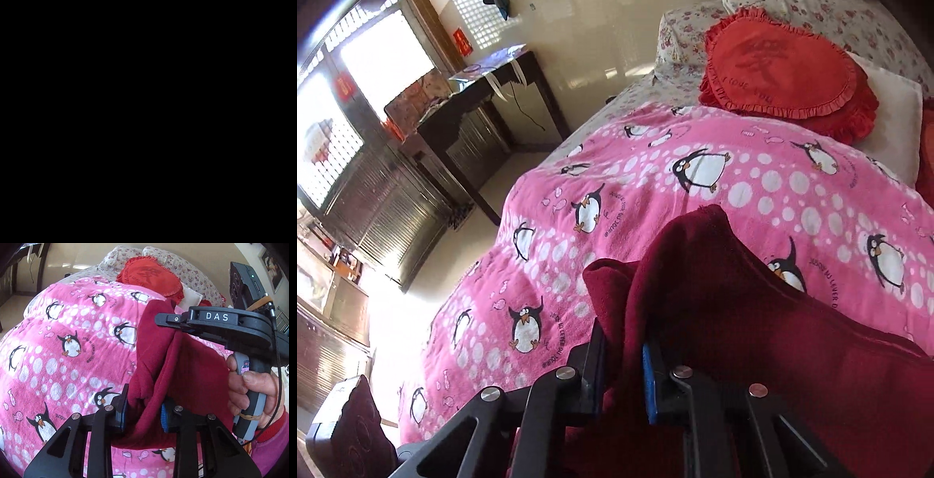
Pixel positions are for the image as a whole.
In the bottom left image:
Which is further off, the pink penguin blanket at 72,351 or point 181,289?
Point 181,289 sits farther back.

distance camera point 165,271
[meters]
It's 0.506 m away.

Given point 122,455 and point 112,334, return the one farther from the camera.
That's point 112,334.

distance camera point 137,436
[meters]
Its depth is about 0.074 m.

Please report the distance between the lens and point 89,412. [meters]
Looks like 0.130 m.

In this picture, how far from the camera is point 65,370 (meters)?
About 0.134 m from the camera.

